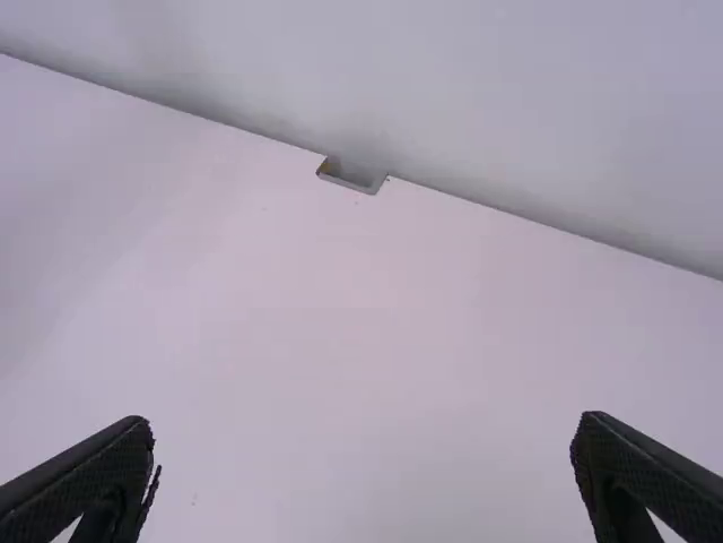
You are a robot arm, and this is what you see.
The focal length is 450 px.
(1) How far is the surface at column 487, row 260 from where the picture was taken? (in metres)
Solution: 0.371
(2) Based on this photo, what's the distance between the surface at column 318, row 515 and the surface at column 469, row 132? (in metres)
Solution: 0.316
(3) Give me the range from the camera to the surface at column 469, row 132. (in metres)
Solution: 0.384
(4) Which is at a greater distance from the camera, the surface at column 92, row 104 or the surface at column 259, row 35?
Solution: surface at column 92, row 104
